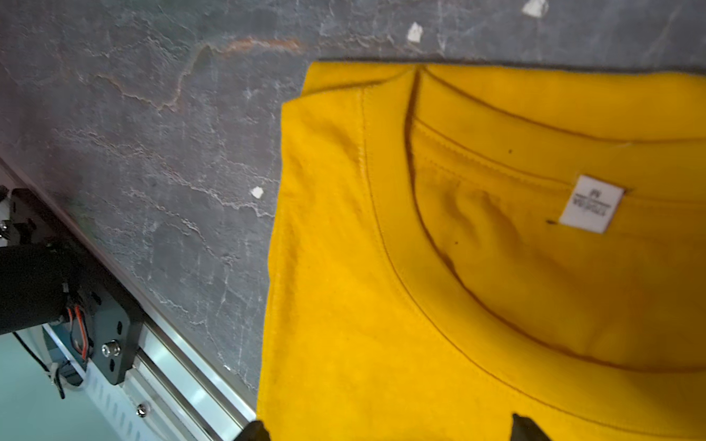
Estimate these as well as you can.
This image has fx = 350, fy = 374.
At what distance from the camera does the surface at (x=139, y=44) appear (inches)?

10.2 in

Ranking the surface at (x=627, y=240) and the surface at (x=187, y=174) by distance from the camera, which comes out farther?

The surface at (x=187, y=174)

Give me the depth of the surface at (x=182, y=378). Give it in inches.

10.4 in

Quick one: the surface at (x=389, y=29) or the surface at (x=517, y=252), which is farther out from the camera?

The surface at (x=389, y=29)

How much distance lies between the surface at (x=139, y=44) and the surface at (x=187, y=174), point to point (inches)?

3.6 in

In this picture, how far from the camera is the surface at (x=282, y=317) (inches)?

7.4 in

